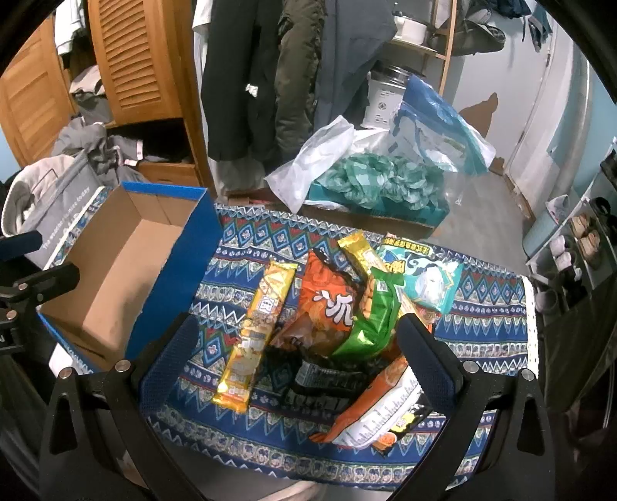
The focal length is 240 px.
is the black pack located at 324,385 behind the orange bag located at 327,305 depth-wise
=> no
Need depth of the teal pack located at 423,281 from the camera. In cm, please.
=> 31.7
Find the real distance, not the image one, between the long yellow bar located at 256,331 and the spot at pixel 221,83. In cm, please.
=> 55.0
